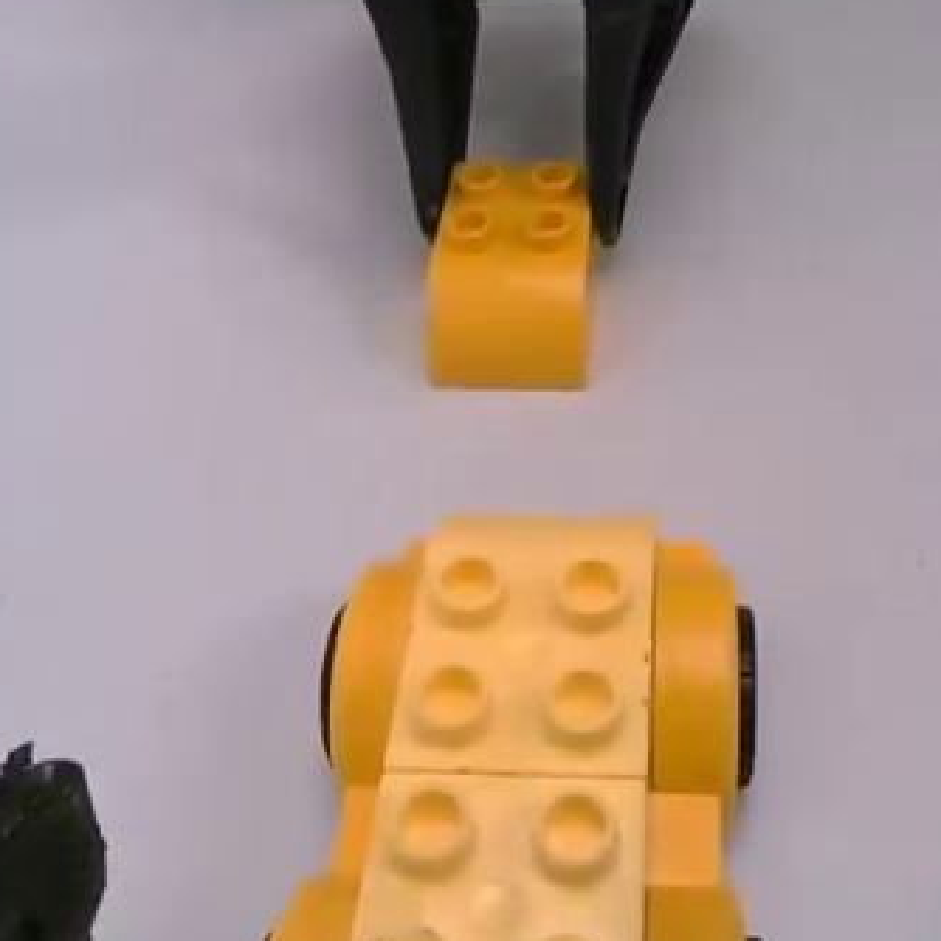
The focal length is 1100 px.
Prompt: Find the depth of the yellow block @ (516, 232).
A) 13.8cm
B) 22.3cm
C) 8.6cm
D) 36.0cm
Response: B

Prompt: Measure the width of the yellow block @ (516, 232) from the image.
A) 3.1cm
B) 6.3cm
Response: A

